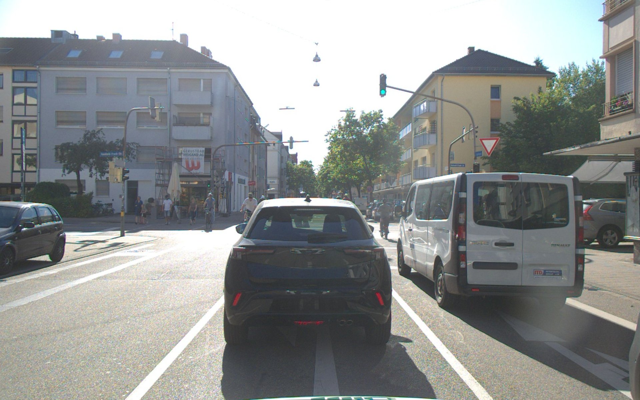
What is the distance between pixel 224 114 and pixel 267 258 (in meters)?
42.9

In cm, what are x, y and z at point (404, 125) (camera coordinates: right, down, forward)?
(1005, -862, 6843)

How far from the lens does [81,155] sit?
3772 centimetres

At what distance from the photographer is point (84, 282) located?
33.6ft

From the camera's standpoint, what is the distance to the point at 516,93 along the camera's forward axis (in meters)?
47.2

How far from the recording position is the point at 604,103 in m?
15.5

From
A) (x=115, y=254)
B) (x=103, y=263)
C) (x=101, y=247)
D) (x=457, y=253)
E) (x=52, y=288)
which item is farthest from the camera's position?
(x=101, y=247)

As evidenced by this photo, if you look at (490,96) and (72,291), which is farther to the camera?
(490,96)

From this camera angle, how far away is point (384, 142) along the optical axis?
172 ft

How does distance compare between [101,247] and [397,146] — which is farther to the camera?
[397,146]

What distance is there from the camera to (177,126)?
149 ft

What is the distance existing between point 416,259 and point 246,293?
5307 mm

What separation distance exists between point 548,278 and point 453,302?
4.39 ft

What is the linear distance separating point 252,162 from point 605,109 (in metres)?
54.1

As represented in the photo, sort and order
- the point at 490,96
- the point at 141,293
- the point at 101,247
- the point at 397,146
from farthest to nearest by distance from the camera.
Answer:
the point at 397,146 > the point at 490,96 > the point at 101,247 > the point at 141,293

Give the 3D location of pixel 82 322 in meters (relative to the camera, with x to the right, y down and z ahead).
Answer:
(-3.11, 1.54, 6.90)

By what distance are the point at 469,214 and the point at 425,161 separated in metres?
47.8

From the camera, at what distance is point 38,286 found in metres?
9.71

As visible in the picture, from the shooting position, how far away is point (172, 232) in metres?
26.1

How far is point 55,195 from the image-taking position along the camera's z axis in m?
40.7

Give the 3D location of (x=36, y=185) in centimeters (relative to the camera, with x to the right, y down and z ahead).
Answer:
(-2475, -89, 4620)

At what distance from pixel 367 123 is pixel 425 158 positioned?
807 centimetres
